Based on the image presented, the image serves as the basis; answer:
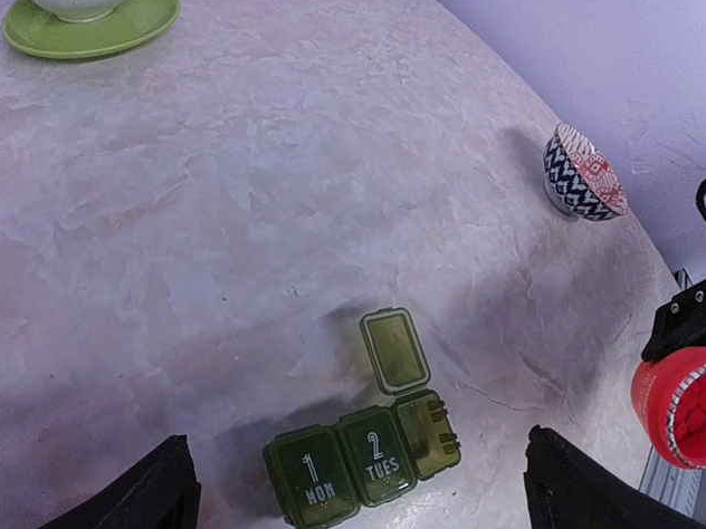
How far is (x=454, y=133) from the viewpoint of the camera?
1.152 ft

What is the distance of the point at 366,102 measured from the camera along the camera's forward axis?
12.35 inches

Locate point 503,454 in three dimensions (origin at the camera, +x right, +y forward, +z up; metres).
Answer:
(0.089, 0.204, -0.113)

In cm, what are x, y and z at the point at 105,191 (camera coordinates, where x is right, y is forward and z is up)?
(-13.1, 17.9, 3.9)

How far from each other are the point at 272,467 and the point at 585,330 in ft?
0.932

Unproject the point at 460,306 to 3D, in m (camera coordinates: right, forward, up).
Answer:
(0.069, 0.246, -0.027)

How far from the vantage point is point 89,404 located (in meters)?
0.132

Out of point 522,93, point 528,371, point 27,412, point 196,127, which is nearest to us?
point 27,412

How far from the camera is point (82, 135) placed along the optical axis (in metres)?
0.186

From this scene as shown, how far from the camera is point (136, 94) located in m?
0.217

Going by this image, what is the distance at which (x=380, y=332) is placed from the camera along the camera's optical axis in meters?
0.186

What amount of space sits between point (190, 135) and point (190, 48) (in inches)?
4.01

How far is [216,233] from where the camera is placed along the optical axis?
197 millimetres

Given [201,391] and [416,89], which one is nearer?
[201,391]

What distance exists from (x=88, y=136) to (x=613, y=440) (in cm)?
43.4

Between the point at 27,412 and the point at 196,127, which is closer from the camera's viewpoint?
the point at 27,412

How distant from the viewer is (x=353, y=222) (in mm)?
241

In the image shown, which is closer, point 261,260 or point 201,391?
point 201,391

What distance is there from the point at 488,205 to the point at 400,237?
0.109 meters

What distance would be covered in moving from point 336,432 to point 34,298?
0.490 feet

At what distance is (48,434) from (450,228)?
27.0 centimetres

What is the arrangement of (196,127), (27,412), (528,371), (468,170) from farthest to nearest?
(468,170)
(528,371)
(196,127)
(27,412)

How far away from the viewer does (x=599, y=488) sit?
0.195ft
